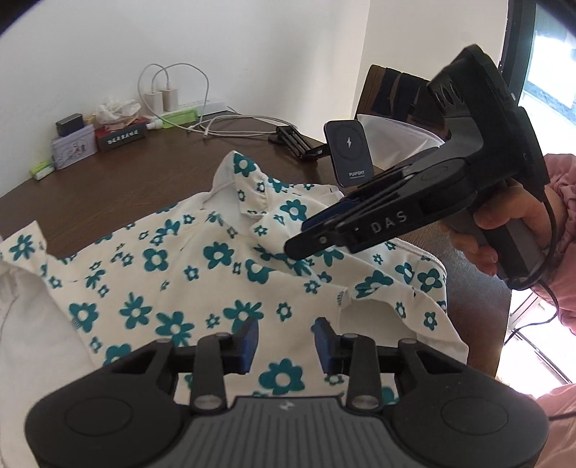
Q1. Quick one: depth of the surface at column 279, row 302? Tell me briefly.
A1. Close to 0.213 metres.

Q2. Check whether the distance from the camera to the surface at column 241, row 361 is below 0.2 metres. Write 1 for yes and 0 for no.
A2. 1

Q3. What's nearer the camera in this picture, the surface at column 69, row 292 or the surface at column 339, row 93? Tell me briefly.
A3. the surface at column 69, row 292

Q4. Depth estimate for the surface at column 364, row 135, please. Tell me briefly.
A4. 0.325 metres, roughly.

